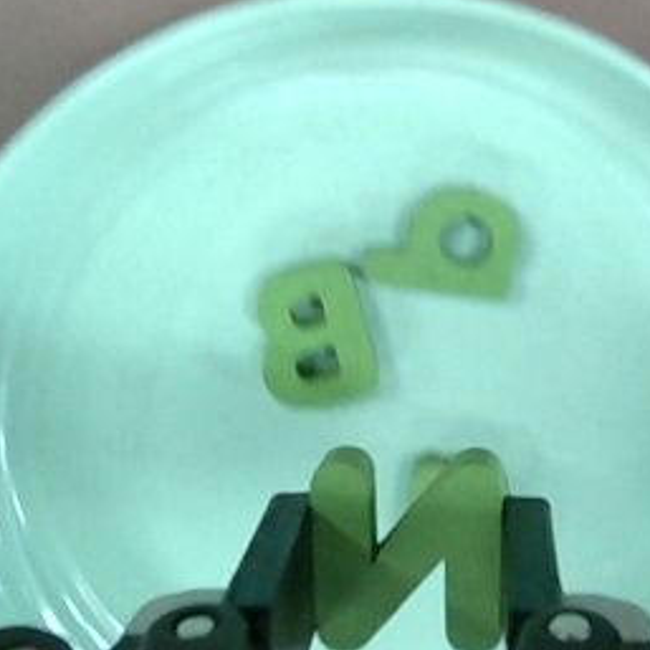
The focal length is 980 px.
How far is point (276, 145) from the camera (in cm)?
21.0
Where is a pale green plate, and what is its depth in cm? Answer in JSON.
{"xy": [97, 446], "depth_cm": 21.8}
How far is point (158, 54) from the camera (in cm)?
18.6
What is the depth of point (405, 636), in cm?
23.4
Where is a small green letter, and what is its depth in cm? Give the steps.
Location: (464, 231)
Endpoints: (436, 288), (450, 188)
Apparent span = sqrt((450 - 436)^2 + (288 - 188)^2) = 101 px
True span ≈ 2.2 cm
Depth = focal length * true span / apparent span = 980 * 2.2 / 101 = 21.3 cm
